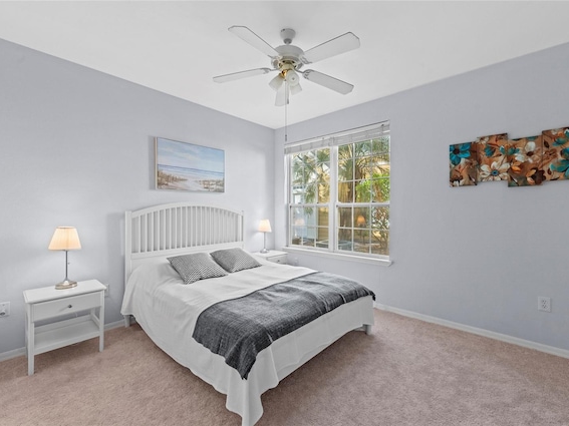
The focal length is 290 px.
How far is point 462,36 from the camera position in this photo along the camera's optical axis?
227cm

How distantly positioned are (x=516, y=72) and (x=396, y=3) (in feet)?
4.98

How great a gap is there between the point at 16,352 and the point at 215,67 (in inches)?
120

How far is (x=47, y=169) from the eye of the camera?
2680mm

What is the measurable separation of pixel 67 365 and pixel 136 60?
8.76ft

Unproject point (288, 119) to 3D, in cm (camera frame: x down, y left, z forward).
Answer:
(-142, -7, 441)

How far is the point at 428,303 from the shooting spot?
319cm

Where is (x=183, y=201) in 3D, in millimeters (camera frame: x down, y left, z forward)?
(-138, 1253, 3647)

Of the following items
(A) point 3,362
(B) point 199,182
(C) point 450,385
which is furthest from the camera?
(B) point 199,182

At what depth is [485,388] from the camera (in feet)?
6.55

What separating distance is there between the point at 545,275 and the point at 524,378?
933 mm

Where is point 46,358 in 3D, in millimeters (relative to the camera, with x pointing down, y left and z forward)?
(1201, 1960, 2464)

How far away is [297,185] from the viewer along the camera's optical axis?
470 cm

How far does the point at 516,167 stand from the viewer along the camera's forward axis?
259cm

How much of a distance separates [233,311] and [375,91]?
9.38 ft

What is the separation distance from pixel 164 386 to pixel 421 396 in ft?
5.88

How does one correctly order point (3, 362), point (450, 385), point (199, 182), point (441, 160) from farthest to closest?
point (199, 182), point (441, 160), point (3, 362), point (450, 385)

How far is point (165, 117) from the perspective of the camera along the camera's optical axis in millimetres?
3486

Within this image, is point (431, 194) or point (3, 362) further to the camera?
point (431, 194)

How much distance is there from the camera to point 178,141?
3.58m

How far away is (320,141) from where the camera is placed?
13.9 ft

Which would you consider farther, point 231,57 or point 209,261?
point 209,261

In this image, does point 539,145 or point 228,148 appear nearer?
point 539,145
